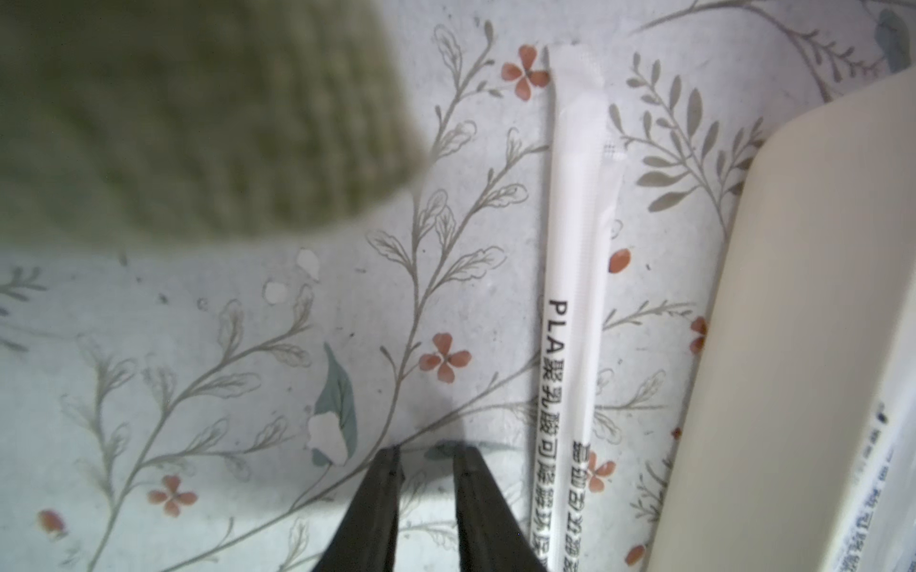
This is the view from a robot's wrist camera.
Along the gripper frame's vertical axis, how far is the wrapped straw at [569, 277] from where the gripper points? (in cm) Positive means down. -4.9
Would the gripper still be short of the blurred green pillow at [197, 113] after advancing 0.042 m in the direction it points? no
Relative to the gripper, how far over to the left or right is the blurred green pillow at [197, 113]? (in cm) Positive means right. -5.4
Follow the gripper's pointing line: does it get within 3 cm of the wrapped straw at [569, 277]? no
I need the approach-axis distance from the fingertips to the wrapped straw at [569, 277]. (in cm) 1.8
